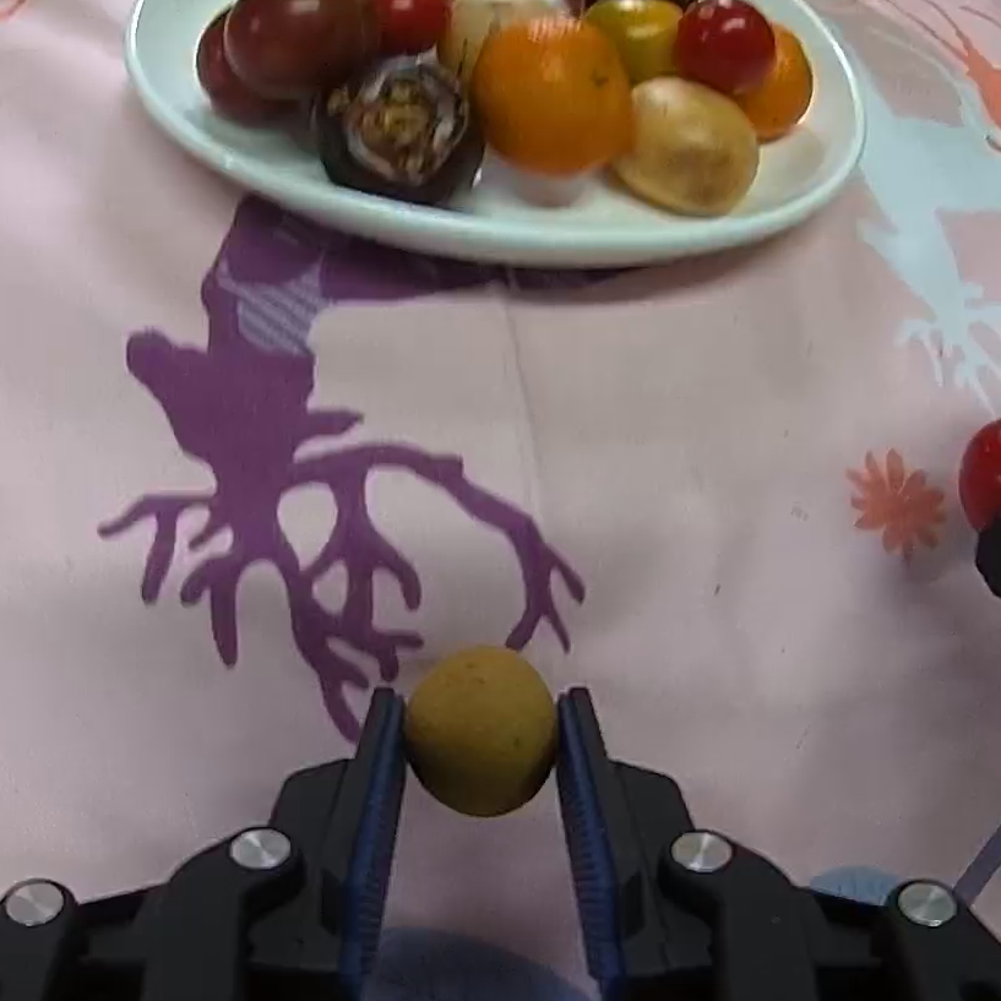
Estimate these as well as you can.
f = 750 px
Question: What's the grasp width for the small round yellow-brown fruit at (479, 725)? Don't use digits.
Answer: Twenty-four millimetres

Question: Say which is nearer to the lens: the round tan fruit at (691, 162) or the small round yellow-brown fruit at (479, 725).
Answer: The small round yellow-brown fruit

